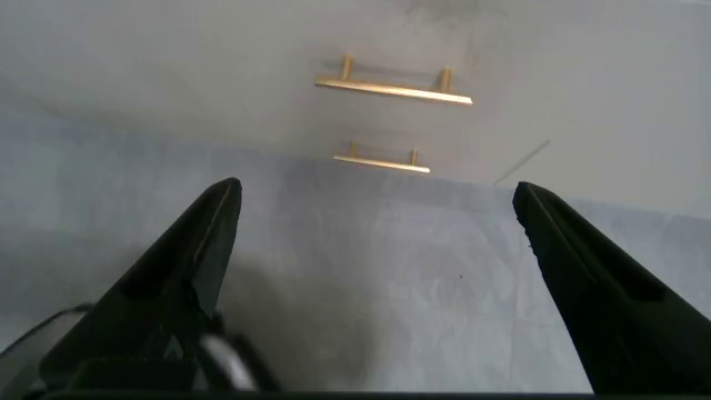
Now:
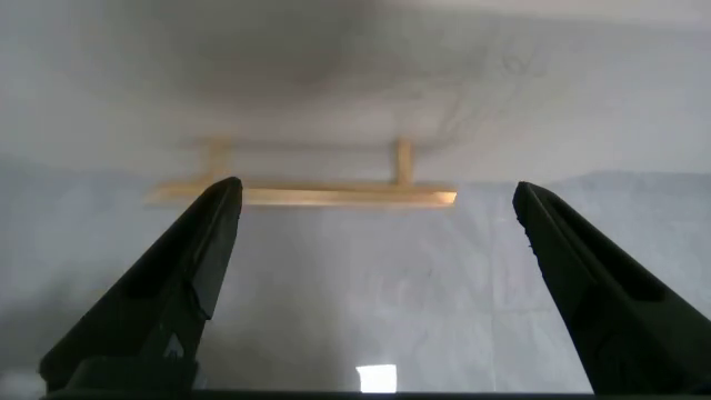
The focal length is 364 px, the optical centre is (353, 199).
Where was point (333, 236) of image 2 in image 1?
[384, 233]
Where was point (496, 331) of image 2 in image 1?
[515, 339]
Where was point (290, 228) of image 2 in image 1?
[350, 222]
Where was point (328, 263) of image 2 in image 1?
[376, 256]
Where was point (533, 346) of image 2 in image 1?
[550, 359]
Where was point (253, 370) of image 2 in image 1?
[303, 335]
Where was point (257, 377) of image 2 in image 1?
[304, 341]
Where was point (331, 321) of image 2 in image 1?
[372, 305]
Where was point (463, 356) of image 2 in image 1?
[483, 356]
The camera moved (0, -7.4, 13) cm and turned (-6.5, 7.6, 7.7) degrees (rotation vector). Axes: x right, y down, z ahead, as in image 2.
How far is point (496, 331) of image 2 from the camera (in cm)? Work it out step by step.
Match in image 1: (515, 339)
Lens distortion: small
Corrected for the turn = (515, 339) rotated by (6.5, -7.6, -7.7) degrees = (469, 270)
Parallax in y = 270 − 331 = -61 px
Pixels from centre = 270 − 199 = 71 px
Depth = (focal length × move down − pixels from centre × move ahead) / parallax = (364 × (-7.4) − 71 × 13) / (-61) = (-2693.6 − 923) / (-61) = -3616.6 / (-61) = 59.3 cm
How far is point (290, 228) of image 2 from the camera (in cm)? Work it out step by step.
Match in image 1: (350, 222)
Lens distortion: small
Corrected for the turn = (350, 222) rotated by (6.5, -7.6, -7.7) degrees = (302, 184)
Parallax in y = 184 − 228 = -44 px
Pixels from centre = 184 − 199 = -15 px
Depth = (focal length × move down − pixels from centre × move ahead) / parallax = (364 × (-7.4) − (-15) × 13) / (-44) = (-2693.6 − (-195)) / (-44) = -2498.6 / (-44) = 56.8 cm
